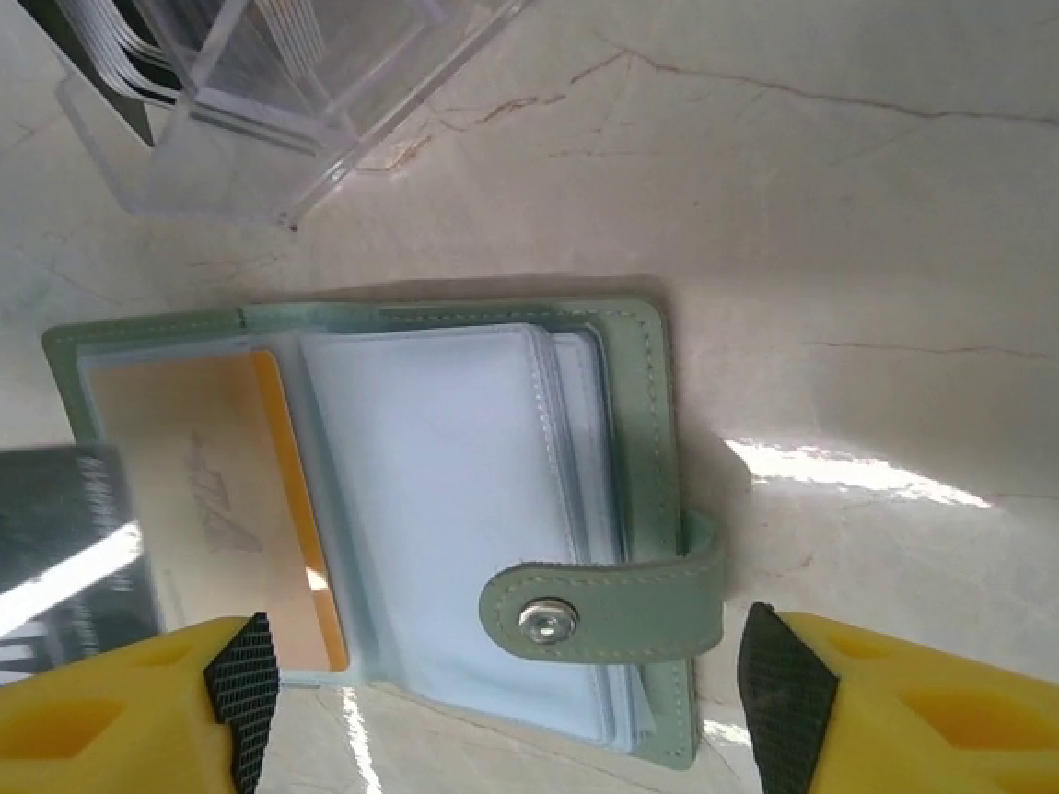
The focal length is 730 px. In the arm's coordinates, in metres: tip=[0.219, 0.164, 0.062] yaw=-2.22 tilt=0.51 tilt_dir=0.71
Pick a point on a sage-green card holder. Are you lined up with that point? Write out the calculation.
Sage-green card holder: at (507, 618)
Where the gripper would land: (635, 485)
Error right in the image ≈ -0.012 m
Error up in the image ≈ -0.014 m
Image right, in the arm's axes = (cos(yaw), sin(yaw)) = (cos(-2.22), sin(-2.22)) = (-0.605, -0.797)
Image up, in the arm's axes = (-sin(yaw), cos(yaw)) = (0.797, -0.605)
Move = error right · image right + error up · image up = -0.012 · (-0.605, -0.797) + (-0.014) · (0.797, -0.605) = (-0.004, 0.018) m
New position = tip + move = (0.219, 0.164) + (-0.004, 0.018) = (0.215, 0.182) m
Length of the move = √((-0.004)² + 0.018²) = 0.018 m
Lined up (within 0.02 m)? 0.018 < 0.02, so yes
